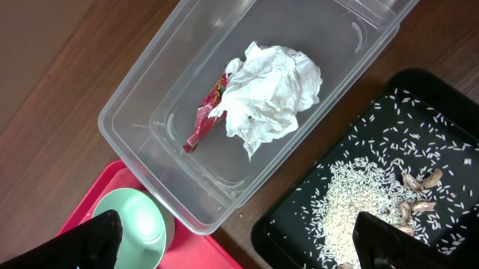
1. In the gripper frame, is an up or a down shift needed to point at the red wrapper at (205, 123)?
down
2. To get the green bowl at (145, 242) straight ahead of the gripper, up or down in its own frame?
down
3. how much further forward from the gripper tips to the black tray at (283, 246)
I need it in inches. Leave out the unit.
6.0
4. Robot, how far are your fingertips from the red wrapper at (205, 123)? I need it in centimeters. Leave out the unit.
24.3
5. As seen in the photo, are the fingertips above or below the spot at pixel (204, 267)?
above
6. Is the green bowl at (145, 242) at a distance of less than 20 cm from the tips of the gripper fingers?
no
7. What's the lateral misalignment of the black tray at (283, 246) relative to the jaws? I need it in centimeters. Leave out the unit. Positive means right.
5.9
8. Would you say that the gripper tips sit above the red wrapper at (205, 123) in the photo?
no
